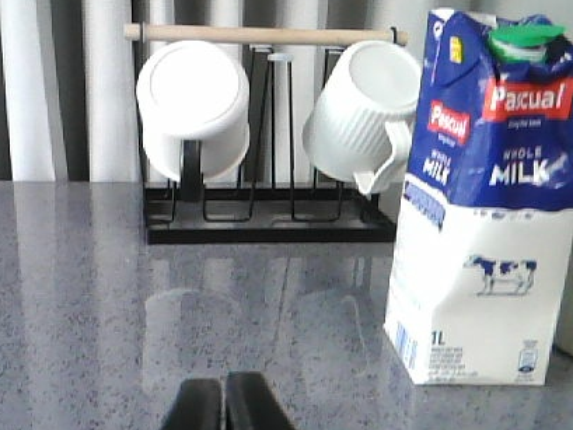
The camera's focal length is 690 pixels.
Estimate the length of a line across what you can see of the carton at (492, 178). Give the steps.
True size ≈ 17.1 cm
Opposite edges: (461, 382), (511, 61)
Size in pixels = √((511 − 461)² + (382 − 61)²) = 325 px
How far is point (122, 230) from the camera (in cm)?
60.8
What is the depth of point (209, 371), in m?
0.391
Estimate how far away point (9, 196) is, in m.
0.692
